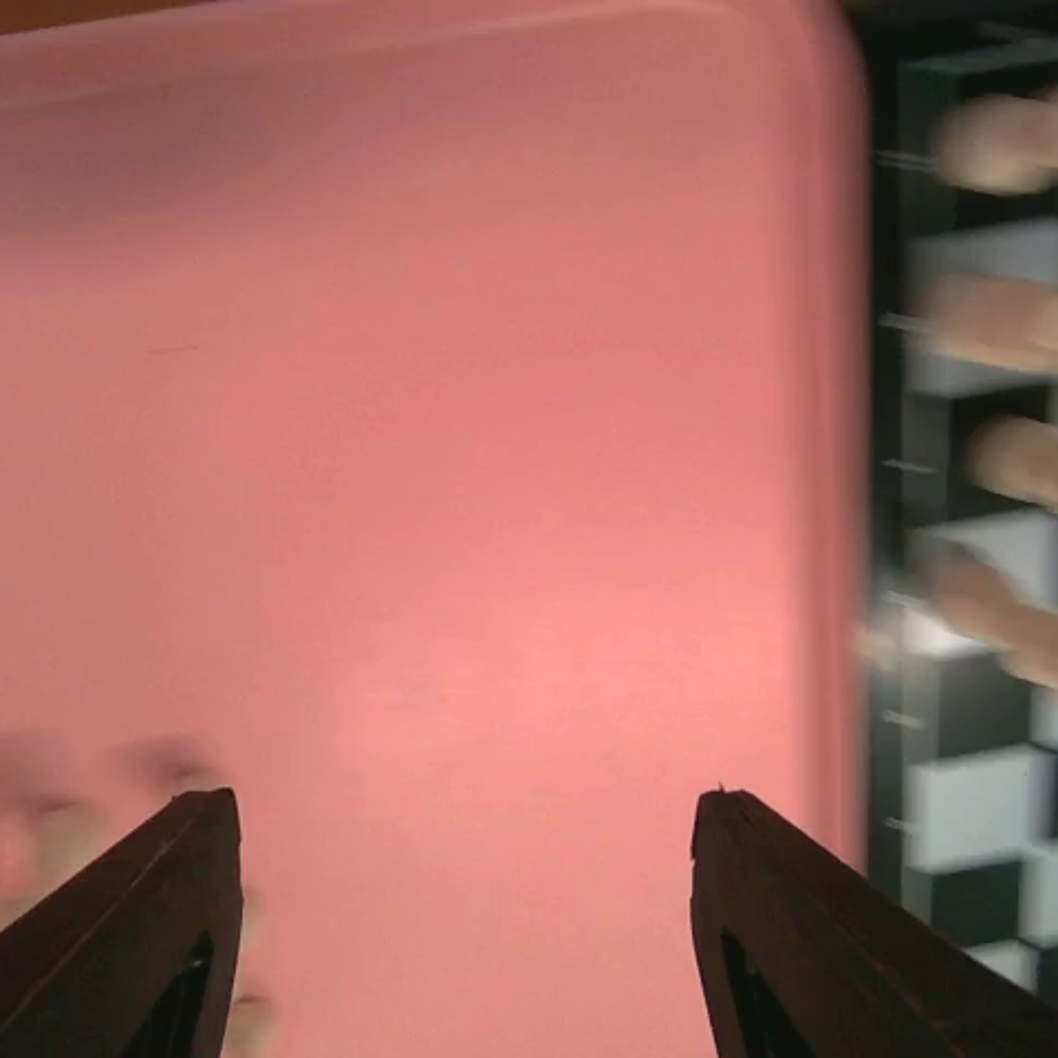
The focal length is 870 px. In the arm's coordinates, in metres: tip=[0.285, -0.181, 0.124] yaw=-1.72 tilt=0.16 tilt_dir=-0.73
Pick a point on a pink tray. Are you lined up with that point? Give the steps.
Pink tray: pixel (336, 395)
Where the gripper would land: (429, 541)
Gap right in the image ≈ -0.020 m
Gap up in the image ≈ 0.034 m
Image right, in the arm's axes = (cos(yaw), sin(yaw)) = (cos(-1.72), sin(-1.72)) = (-0.149, -0.989)
Image up, in the arm's axes = (-sin(yaw), cos(yaw)) = (0.989, -0.149)
Move = gap right * image right + gap up * image up = -0.020 * (-0.149, -0.989) + 0.034 * (0.989, -0.149) = (0.037, 0.015) m
New position = tip + move = (0.285, -0.181) + (0.037, 0.015) = (0.322, -0.166) m
Distance to move = sqrt(0.037^2 + 0.015^2) = 0.040 m
Lined up (within 0.02 m)? 0.040 >= 0.02, so no
